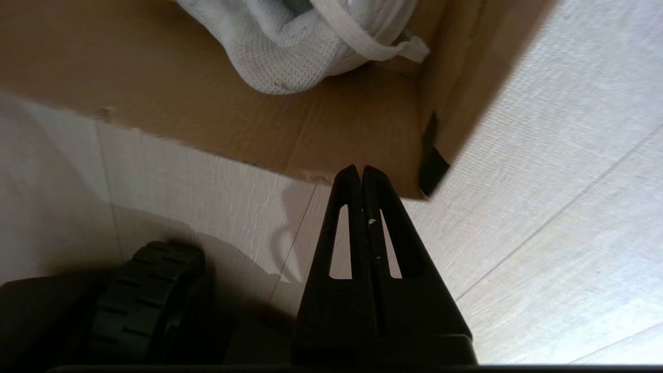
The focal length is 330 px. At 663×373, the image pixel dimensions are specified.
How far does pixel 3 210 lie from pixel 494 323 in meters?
0.608

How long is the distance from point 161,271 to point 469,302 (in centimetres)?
32.9

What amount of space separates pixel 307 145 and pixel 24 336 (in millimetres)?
332

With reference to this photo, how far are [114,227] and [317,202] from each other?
253mm

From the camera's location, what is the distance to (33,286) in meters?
0.371

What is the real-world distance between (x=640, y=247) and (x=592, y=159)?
4.72 inches

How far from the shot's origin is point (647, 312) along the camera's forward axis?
1.128 feet

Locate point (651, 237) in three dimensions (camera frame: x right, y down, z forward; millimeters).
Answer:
(271, 43, 278)

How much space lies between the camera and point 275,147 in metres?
0.178

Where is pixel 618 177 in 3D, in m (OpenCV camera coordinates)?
(0.214, -0.006, 0.245)

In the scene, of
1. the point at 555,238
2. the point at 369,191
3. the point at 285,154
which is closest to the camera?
the point at 369,191

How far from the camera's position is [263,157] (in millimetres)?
173

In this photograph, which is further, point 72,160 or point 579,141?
point 72,160

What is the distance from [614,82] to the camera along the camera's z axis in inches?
7.96

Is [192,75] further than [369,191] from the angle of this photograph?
Yes

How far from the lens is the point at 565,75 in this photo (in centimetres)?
20.4

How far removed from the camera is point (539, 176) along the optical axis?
25.4 centimetres

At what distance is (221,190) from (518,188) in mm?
272

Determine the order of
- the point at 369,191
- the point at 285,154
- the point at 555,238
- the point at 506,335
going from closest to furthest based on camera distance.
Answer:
the point at 369,191 → the point at 285,154 → the point at 555,238 → the point at 506,335

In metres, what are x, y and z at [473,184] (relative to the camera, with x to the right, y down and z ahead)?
(0.114, -0.001, 0.268)

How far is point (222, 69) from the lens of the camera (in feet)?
0.659

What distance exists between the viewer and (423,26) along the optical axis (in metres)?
0.199

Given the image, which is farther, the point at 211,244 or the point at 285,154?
the point at 211,244
